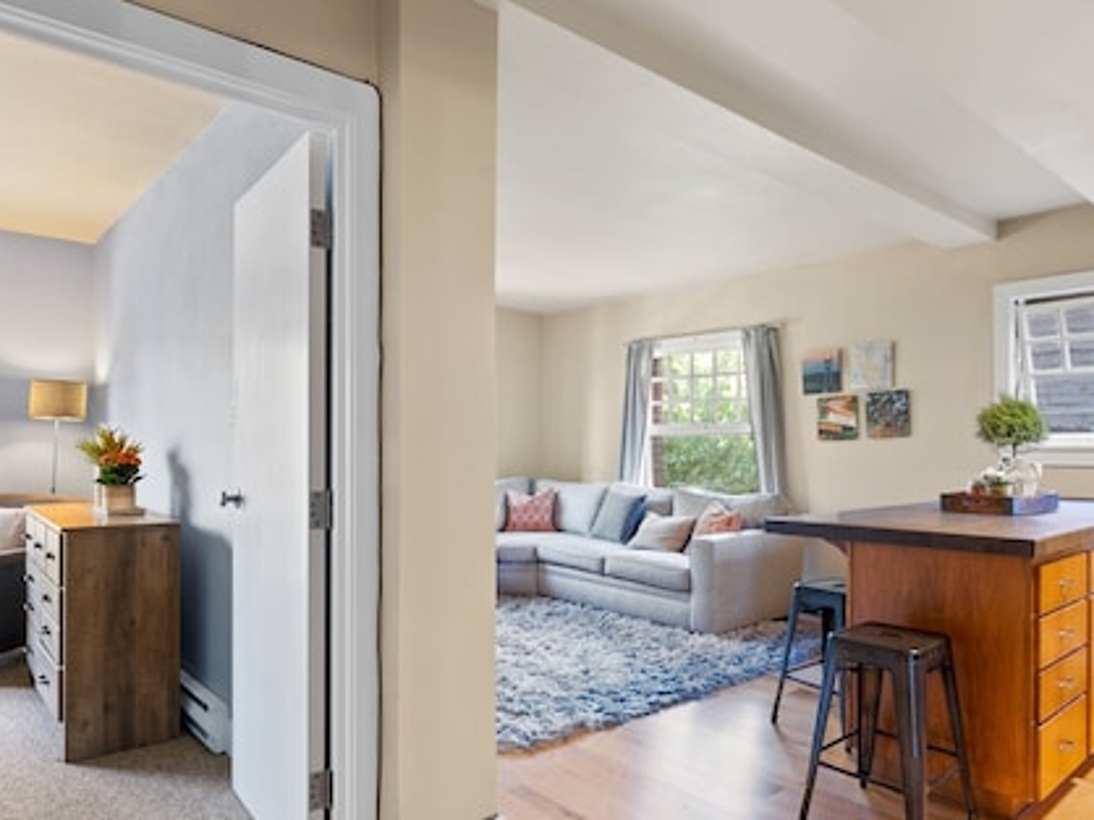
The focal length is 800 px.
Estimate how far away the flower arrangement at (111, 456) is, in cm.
335.9
